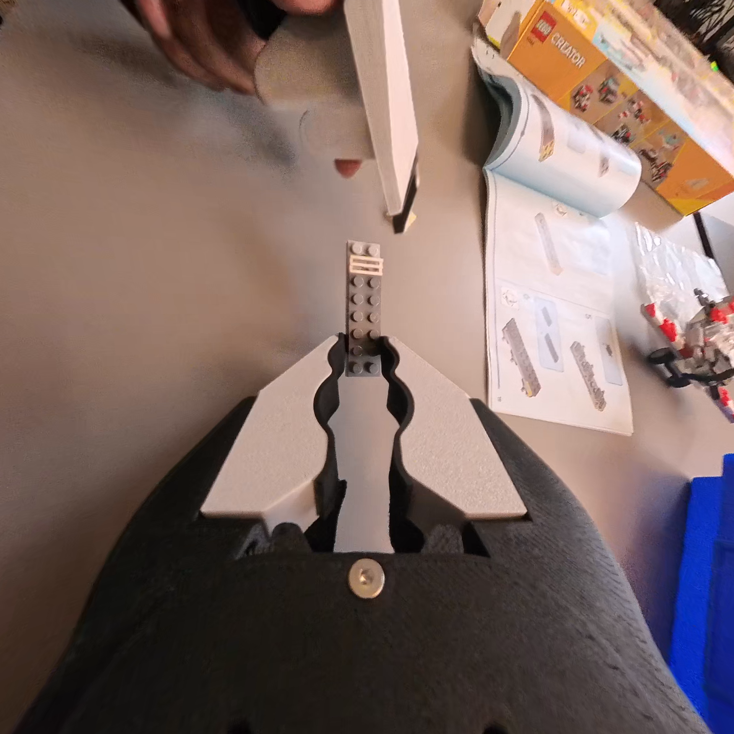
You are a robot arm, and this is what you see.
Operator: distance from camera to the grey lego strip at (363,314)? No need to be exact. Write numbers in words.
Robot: one hundred forty-five millimetres
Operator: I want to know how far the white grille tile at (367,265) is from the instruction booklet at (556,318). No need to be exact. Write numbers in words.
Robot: one hundred sixty-seven millimetres
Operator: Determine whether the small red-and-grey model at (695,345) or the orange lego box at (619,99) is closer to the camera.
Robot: the small red-and-grey model
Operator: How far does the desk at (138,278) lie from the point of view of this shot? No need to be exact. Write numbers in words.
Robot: one hundred forty-three millimetres
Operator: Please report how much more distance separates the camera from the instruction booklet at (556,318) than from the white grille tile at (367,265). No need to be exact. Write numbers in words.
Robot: eighty-seven millimetres
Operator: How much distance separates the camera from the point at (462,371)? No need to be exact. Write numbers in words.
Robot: one hundred ninety-one millimetres
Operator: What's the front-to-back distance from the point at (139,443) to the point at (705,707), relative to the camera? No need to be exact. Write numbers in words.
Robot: twenty-five millimetres
